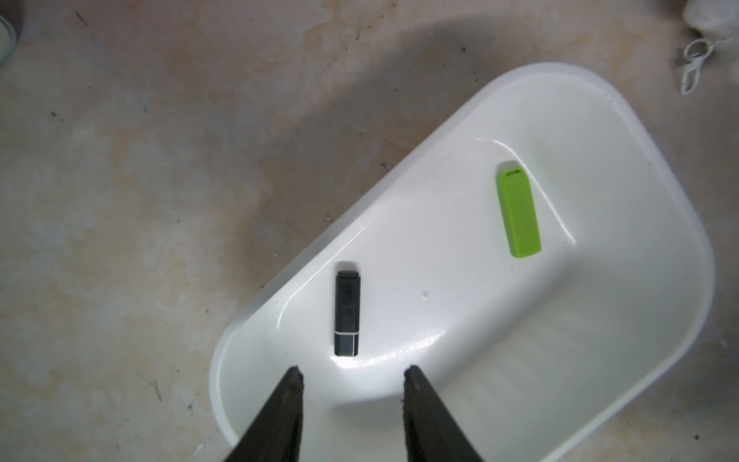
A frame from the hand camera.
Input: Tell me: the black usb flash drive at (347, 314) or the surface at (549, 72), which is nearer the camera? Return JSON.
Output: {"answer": "surface at (549, 72)"}
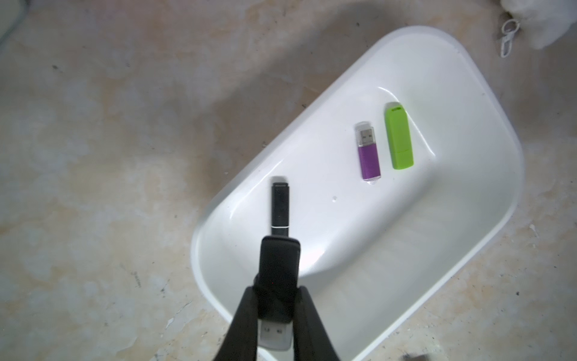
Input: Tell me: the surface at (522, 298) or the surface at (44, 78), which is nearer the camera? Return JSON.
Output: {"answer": "surface at (44, 78)"}
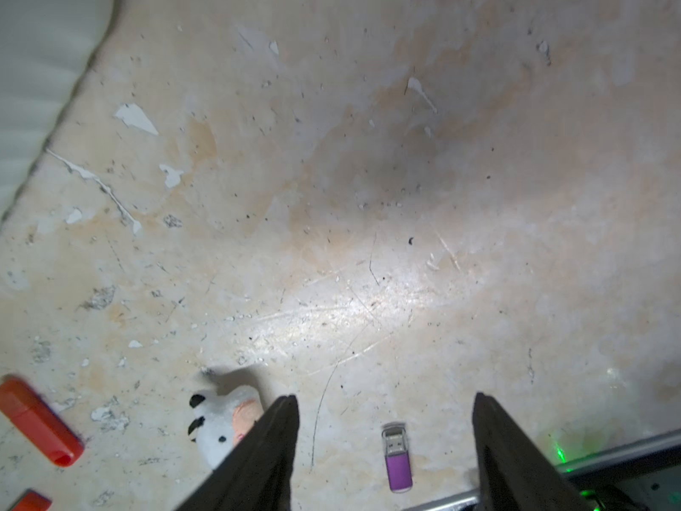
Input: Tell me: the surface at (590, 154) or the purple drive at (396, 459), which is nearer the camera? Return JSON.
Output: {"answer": "surface at (590, 154)"}
